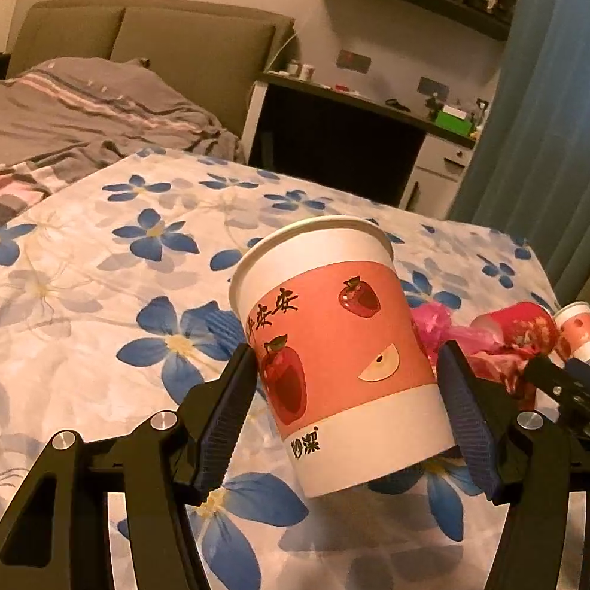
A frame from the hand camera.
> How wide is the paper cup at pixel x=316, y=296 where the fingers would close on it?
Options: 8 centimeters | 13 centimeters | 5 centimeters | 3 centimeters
5 centimeters
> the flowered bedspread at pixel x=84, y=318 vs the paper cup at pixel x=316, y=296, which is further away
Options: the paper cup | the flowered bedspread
the flowered bedspread
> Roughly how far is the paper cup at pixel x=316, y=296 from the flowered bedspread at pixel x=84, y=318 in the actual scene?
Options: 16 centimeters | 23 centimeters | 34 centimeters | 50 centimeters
23 centimeters
